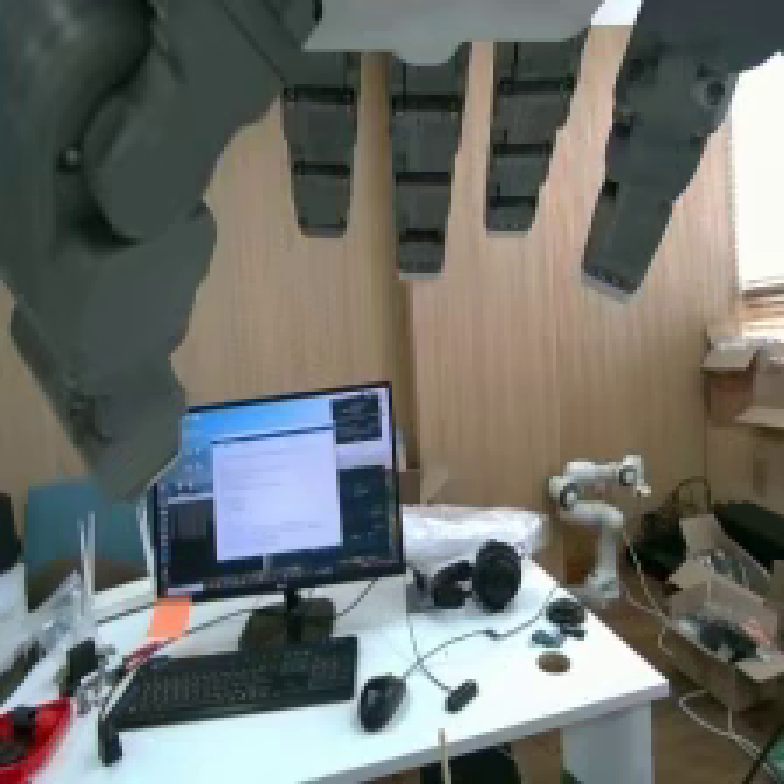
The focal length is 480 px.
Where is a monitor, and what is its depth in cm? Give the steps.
Pixel: (281, 498)
Edges: (152, 520), (396, 501)
Apparent size = √((396 − 152)² + (520 − 501)²) = 245 px
Actual size ≈ 54.2 cm
Distance from the camera = focal length × actual size ÷ apparent size = 480 × 54.2 ÷ 245 = 106.2 cm
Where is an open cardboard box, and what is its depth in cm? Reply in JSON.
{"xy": [705, 537], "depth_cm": 242.0}
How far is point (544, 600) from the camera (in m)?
1.08
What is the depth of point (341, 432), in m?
1.08
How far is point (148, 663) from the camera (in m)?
0.98
